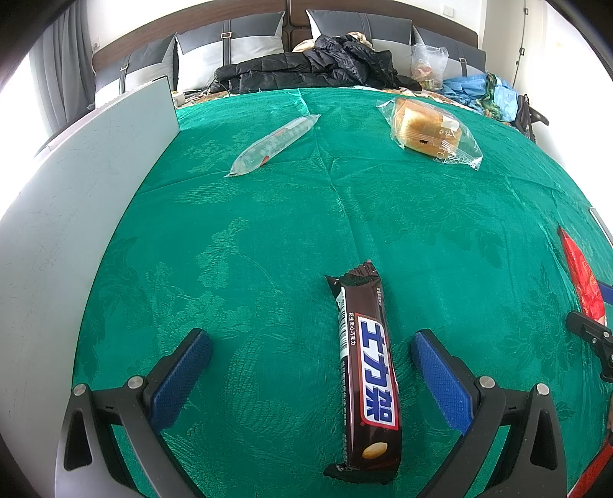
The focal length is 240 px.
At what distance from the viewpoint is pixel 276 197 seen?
6.89 inches

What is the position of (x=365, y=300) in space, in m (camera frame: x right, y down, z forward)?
(0.026, 0.017, 0.106)

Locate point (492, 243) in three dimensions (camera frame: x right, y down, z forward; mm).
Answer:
(149, -16, 149)

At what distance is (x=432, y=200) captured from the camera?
0.580 feet

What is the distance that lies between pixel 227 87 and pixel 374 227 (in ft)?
2.951

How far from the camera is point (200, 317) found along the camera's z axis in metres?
0.118

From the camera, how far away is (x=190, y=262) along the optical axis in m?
0.139

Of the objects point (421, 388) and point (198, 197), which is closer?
point (421, 388)

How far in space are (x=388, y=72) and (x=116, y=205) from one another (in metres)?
0.993

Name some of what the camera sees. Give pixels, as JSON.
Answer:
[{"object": "red packet", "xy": [582, 280]}]

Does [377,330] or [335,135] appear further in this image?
[335,135]

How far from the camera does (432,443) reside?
7.7 centimetres

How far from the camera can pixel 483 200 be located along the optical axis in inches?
7.22

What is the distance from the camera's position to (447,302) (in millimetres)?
122

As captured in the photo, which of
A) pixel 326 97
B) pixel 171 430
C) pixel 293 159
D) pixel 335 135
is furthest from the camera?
pixel 326 97

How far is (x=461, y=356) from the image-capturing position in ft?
0.334

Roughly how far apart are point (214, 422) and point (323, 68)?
104.4 centimetres

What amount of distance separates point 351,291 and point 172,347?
0.100 meters
